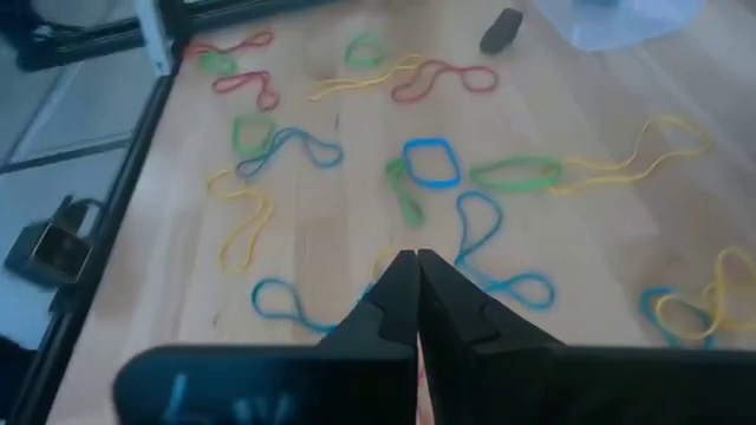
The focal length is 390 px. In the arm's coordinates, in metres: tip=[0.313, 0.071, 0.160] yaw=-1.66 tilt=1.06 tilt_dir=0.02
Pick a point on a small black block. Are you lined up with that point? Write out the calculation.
Small black block: at (500, 36)
Going straight down, the gripper lands at: (445, 410)
Offset right in the picture ≈ 0.106 m
Offset up in the picture ≈ 0.377 m
Picture right, in the arm's axes = (cos(yaw), sin(yaw)) = (cos(-1.66), sin(-1.66)) = (-0.089, -0.996)
Picture up, in the arm's axes = (-sin(yaw), cos(yaw)) = (0.996, -0.089)
Move = offset right * picture right + offset up * picture up = 0.106 * (-0.089, -0.996) + 0.377 * (0.996, -0.089) = (0.366, -0.139) m
Goal = tip + move = (0.313, 0.071) + (0.366, -0.139) = (0.679, -0.068) m
Length of the move = sqrt(0.366^2 + (-0.139)^2) = 0.392 m
Lined up (within 0.02 m)? 0.392 >= 0.02, so no
